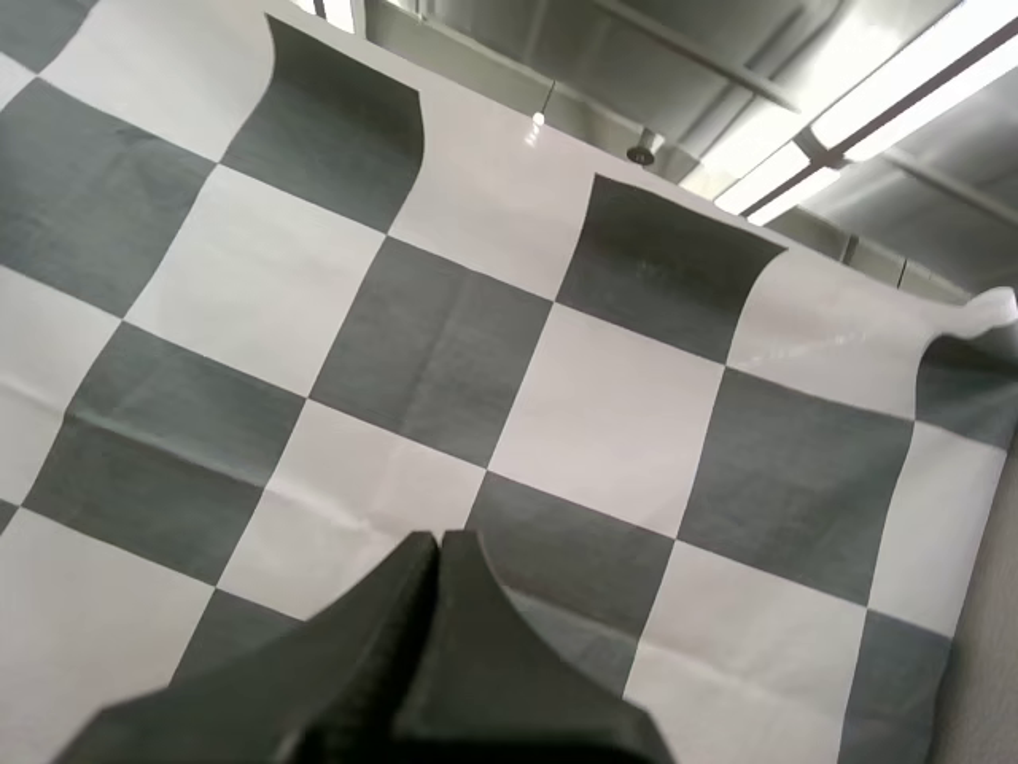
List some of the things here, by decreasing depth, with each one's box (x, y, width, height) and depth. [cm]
1. fluorescent ceiling light: [813, 0, 205, 148]; 95.9 cm
2. checkered sheet: [0, 0, 1016, 764]; 51.2 cm

